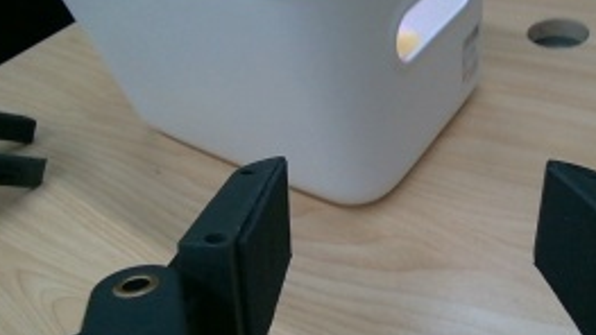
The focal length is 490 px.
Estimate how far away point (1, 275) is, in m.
0.318
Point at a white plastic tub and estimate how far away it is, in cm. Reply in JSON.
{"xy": [291, 50], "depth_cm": 22.0}
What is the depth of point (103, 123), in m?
0.428
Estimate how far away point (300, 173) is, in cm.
29.5
